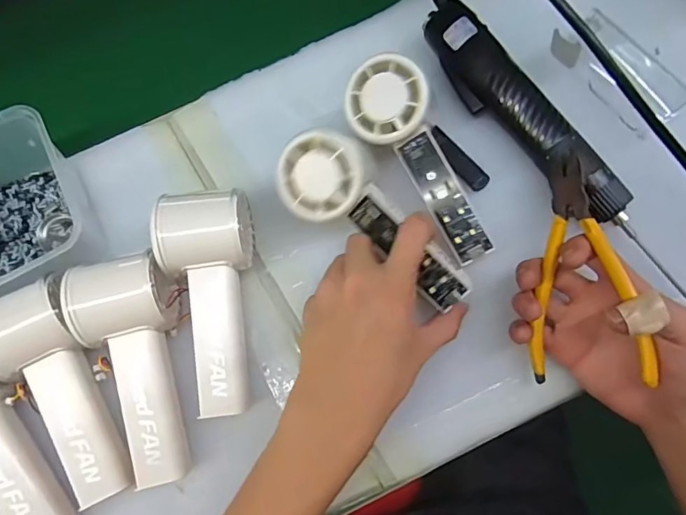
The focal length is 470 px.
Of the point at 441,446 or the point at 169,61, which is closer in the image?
the point at 441,446

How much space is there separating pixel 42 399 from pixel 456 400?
0.273 m

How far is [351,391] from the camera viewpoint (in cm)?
25.4

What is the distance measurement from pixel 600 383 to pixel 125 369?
1.008 feet

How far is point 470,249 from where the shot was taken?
0.316m

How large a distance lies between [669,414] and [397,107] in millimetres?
252

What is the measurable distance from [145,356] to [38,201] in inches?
6.23

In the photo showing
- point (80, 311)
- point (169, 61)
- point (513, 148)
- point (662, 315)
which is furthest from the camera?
point (169, 61)

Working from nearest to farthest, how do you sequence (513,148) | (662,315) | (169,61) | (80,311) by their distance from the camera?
1. (662,315)
2. (80,311)
3. (513,148)
4. (169,61)

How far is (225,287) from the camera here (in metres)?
0.314

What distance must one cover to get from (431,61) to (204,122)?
0.612ft

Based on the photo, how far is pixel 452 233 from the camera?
319mm

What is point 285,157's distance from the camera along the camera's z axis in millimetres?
302

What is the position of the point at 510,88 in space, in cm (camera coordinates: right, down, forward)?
(12.0, -12.1, 33.6)

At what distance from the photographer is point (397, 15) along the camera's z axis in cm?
37.9

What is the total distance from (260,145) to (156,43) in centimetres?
82.7

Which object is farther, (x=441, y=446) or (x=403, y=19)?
(x=403, y=19)

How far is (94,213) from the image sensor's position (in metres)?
0.362

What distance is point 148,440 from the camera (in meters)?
0.299

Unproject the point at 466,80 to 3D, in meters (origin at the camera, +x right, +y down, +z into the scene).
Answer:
(0.093, -0.133, 0.353)

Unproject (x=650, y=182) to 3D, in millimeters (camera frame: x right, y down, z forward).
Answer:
(234, -57, 357)

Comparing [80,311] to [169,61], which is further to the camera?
[169,61]

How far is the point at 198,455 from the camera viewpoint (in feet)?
1.044
